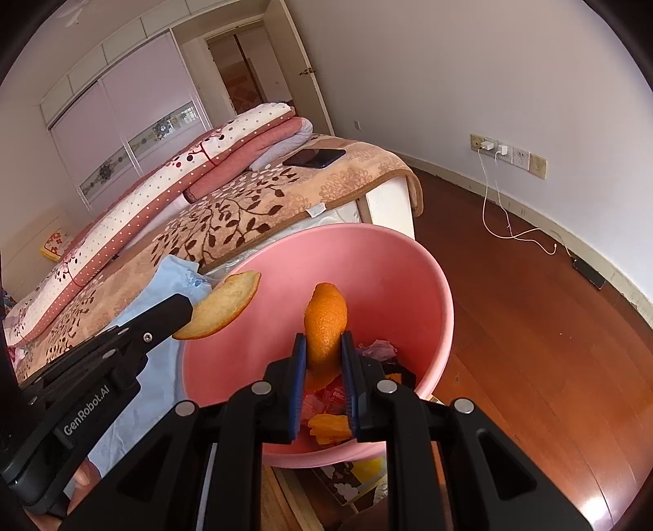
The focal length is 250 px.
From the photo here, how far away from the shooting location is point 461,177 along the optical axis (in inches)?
45.53

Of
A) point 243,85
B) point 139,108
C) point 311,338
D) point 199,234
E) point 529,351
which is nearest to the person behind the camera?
point 311,338

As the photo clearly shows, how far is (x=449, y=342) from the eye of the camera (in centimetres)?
12.6

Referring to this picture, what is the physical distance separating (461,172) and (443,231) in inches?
18.90

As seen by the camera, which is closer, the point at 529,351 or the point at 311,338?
the point at 311,338

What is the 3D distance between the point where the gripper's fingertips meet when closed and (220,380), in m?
0.138

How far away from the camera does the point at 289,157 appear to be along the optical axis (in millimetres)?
553

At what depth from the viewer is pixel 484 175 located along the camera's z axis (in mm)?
999

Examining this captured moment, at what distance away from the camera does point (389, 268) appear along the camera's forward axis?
0.242m

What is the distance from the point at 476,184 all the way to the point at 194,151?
1.259m

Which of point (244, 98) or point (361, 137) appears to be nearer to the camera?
point (361, 137)

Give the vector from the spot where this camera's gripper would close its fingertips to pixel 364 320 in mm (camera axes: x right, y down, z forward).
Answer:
(52, 20, 198)

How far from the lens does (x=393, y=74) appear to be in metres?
1.123

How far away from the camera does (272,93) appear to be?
9.002 ft

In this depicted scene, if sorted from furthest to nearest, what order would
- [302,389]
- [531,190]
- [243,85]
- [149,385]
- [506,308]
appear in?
[243,85] > [531,190] > [506,308] > [149,385] > [302,389]

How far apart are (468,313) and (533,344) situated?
0.786 ft

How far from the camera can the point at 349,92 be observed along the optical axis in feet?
5.531

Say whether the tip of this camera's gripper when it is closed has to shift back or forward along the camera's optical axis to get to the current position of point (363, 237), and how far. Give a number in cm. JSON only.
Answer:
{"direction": "forward", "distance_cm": 11.5}

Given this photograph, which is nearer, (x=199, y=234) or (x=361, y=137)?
(x=199, y=234)

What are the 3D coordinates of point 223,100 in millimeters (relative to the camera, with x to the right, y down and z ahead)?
(-1192, -2098, 2268)

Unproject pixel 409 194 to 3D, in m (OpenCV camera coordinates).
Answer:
(0.177, -0.173, 0.486)

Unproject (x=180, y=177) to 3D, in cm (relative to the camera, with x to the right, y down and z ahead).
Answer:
(-36.6, -25.3, 52.7)

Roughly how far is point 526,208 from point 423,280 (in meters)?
1.069

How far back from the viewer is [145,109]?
1.603 meters

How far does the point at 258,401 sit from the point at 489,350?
0.709m

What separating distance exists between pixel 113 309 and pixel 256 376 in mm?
408

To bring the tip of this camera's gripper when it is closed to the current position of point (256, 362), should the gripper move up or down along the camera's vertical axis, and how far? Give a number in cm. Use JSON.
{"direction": "down", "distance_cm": 6.1}
